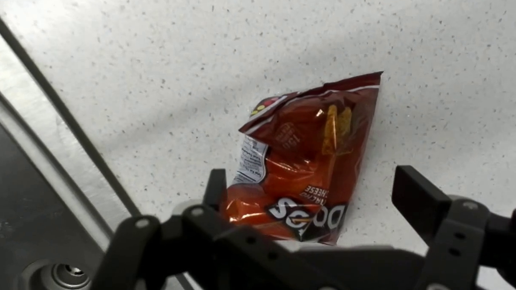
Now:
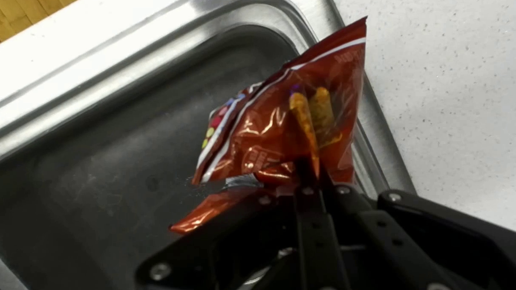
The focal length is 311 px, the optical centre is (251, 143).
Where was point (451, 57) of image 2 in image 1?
[204, 121]
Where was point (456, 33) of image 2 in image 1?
[208, 93]
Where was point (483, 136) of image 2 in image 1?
hidden
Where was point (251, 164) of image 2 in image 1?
moved
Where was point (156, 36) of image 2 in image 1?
out of view
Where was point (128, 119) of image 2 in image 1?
out of view
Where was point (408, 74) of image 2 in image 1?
[148, 140]
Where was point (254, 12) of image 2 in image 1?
out of view
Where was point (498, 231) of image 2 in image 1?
on the gripper
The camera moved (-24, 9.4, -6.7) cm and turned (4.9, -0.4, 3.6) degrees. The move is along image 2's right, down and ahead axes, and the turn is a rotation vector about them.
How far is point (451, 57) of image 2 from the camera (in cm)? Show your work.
In image 1: (204, 121)
Lens distortion: small
Corrected for the turn = (204, 121) rotated by (-4.9, 0.4, -3.6) degrees = (206, 151)
Parallax in x = 206 − 451 = -245 px
Pixels from centre = 206 − 251 = -45 px
Depth = (focal length × move right − pixels from centre × move ahead) / parallax = (311 × (-24) − (-45) × (-6.7)) / (-245) = (-7464 − 301.5) / (-245) = -7765.5 / (-245) = 31.7 cm
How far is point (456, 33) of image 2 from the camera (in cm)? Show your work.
In image 1: (208, 93)
Lens distortion: small
Corrected for the turn = (208, 93) rotated by (-4.9, 0.4, -3.6) degrees = (208, 123)
Parallax in x = 208 − 456 = -248 px
Pixels from centre = 208 − 251 = -43 px
Depth = (focal length × move right − pixels from centre × move ahead) / parallax = (311 × (-24) − (-43) × (-6.7)) / (-248) = (-7464 − 288.1) / (-248) = -7752.1 / (-248) = 31.3 cm
